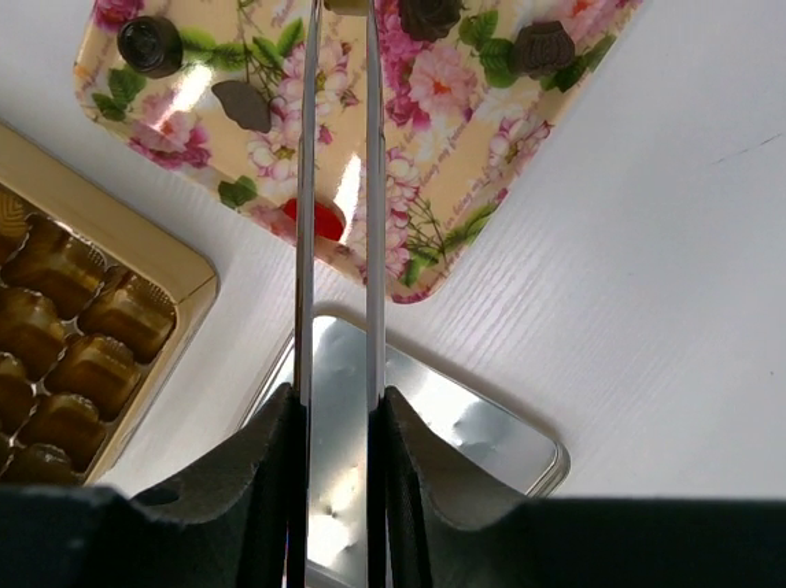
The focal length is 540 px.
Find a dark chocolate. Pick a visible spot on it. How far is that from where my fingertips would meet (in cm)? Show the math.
Where the fingertips would meet: at (339, 393), depth ~ 14.9 cm
Dark chocolate: at (543, 51), depth ~ 23.5 cm
Ahead = object depth - fingertip depth = 23.5 - 14.9 = 8.6 cm
Right of the fingertips ~ 8.9 cm
Down from the fingertips ~ -14.0 cm
Straight-line distance = sqrt(ahead**2 + right**2 + down**2) = sqrt(8.6**2 + 8.9**2 + (-14.0)**2) = 18.7 cm
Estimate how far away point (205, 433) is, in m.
0.345
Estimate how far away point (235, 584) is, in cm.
6.3
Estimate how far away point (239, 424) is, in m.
0.340
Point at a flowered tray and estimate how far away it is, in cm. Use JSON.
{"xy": [467, 124], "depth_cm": 26.2}
